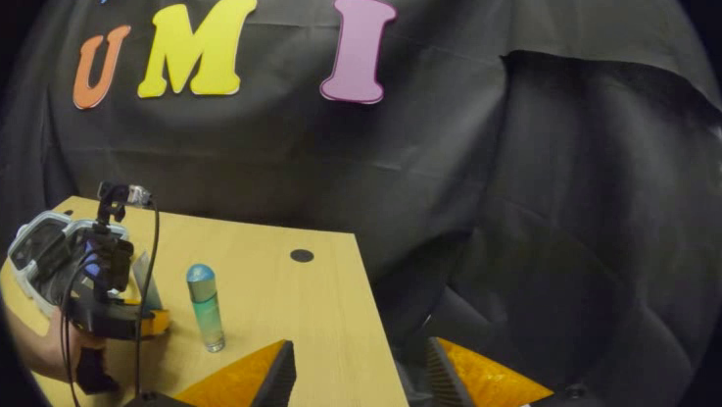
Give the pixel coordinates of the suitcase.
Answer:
(43, 257)

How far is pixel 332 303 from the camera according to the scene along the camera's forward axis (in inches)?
22.84

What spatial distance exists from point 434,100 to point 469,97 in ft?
0.409

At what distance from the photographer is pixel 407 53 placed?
793 mm

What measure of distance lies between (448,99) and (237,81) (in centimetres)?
58.6

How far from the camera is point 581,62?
25.60 inches

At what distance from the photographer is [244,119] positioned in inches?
30.51

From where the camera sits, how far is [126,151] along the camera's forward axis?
74.7 cm

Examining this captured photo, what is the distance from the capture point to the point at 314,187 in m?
0.887

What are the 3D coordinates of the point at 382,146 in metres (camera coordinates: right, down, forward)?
(0.061, -0.181, 0.884)

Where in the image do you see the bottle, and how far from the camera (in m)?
[207,307], 0.367 m

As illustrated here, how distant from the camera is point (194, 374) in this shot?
0.344 m

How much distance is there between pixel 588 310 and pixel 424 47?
90.8 cm

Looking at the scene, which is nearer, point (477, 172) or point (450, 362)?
point (450, 362)

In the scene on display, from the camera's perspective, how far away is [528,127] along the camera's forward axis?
2.790ft

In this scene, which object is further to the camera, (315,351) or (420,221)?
(420,221)

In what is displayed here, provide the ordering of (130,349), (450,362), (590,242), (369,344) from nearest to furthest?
(450,362) < (130,349) < (369,344) < (590,242)

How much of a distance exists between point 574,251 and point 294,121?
32.61 inches

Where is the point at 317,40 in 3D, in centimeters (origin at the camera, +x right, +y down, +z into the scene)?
(-10.6, -47.8, 72.7)
